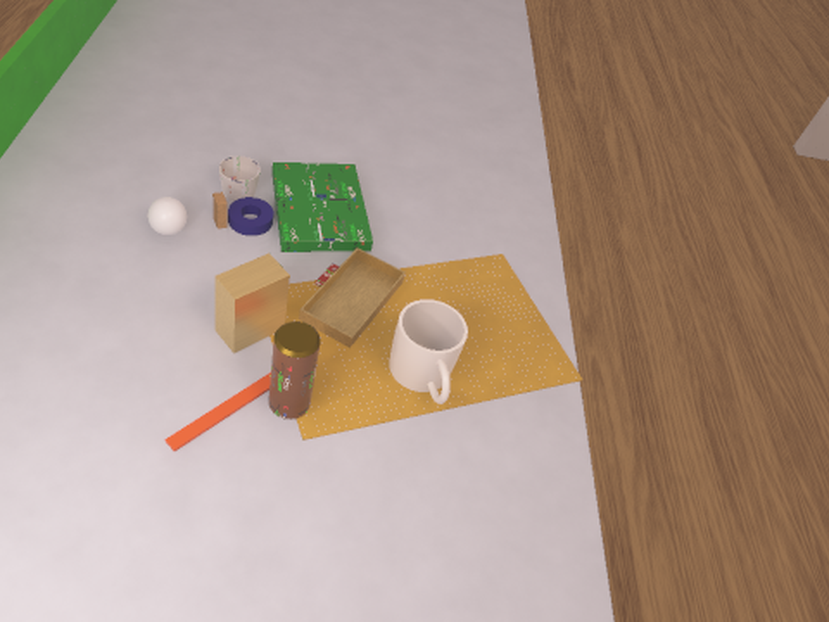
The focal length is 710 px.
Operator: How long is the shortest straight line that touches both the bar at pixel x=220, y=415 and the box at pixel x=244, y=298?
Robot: Roughly 1.9 in.
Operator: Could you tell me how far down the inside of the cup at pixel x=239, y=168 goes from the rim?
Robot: Roughly 1.7 in.
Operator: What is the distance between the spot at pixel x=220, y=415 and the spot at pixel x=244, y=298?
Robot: Roughly 5.8 in.
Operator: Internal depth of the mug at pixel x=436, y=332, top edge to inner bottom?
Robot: Roughly 3.4 in.
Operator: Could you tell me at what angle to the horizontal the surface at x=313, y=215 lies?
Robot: Roughly 0°.
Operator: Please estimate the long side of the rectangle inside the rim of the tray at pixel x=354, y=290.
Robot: Roughly 6.1 in.
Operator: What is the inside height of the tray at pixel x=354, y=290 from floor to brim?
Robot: Roughly 0.8 in.
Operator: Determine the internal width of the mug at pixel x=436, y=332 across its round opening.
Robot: Roughly 3.2 in.
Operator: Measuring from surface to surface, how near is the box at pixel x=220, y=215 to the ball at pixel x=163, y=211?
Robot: Roughly 1.7 in.
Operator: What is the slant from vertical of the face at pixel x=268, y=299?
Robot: Roughly 0°.
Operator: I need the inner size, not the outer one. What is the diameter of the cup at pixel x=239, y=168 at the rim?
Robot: Roughly 2.5 in.
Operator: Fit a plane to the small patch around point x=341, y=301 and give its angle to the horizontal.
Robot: Roughly 0°.
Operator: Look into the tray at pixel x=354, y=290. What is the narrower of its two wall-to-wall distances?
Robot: Roughly 3.1 in.
